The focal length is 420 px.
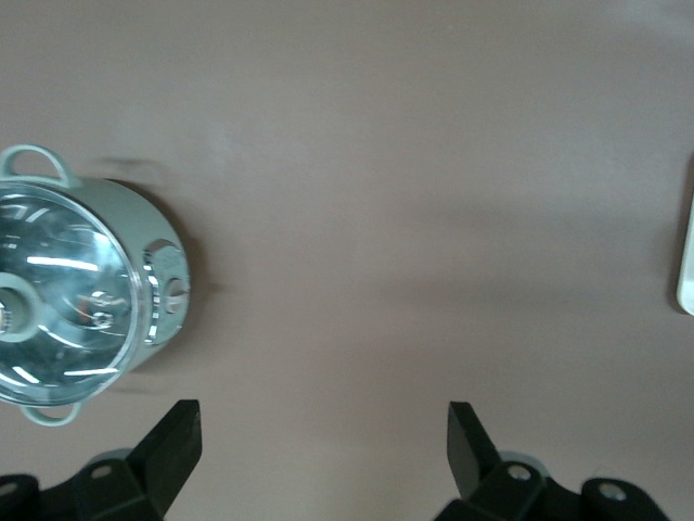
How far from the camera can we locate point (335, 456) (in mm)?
605

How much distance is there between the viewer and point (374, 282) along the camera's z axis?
555 mm

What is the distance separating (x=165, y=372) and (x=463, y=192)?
1.558 ft

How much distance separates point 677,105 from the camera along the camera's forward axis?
1.642 ft

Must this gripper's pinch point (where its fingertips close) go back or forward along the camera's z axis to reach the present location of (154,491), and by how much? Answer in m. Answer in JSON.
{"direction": "back", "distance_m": 0.045}

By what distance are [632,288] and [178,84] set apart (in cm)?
63.5

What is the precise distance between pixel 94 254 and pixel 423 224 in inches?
15.70

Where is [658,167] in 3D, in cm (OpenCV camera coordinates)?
(38.1, -12.0, 51.5)

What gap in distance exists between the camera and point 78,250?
49.1cm

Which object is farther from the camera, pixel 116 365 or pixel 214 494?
pixel 214 494

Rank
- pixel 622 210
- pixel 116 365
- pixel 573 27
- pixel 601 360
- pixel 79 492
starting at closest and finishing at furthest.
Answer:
1. pixel 79 492
2. pixel 116 365
3. pixel 573 27
4. pixel 622 210
5. pixel 601 360

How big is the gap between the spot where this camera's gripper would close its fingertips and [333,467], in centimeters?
50.1

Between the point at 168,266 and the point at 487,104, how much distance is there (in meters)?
0.422

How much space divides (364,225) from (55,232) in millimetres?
367

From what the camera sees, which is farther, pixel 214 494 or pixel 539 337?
pixel 214 494

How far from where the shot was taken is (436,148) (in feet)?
1.706

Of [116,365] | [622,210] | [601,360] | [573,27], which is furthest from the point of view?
[601,360]

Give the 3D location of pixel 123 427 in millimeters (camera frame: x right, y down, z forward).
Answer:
(-332, 236, 609)

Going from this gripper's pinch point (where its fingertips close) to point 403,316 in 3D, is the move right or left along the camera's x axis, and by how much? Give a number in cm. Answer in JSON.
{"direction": "right", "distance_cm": 8.2}

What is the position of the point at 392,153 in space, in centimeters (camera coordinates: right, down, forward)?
(5.2, -13.9, 52.3)

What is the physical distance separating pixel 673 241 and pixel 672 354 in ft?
0.505

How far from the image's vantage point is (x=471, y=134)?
1.690 feet

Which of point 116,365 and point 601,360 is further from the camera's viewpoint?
point 601,360

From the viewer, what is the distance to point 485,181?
0.525 m

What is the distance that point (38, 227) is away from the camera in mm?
480

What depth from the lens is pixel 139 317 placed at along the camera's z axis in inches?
17.19

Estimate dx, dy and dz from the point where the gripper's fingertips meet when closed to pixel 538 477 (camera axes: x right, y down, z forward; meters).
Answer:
(0.057, -0.010, -0.062)
